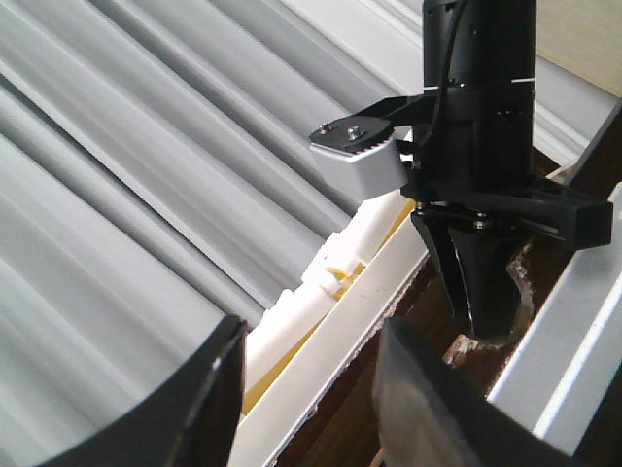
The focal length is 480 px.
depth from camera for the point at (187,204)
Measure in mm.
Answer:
847 millimetres
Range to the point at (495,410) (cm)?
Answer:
7.1 centimetres
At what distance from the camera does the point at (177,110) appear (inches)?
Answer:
35.0 inches
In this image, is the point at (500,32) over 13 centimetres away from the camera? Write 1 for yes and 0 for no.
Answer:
1
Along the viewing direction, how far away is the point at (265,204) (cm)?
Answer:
84.0 centimetres
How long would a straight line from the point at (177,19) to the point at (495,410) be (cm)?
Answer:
102.3 centimetres
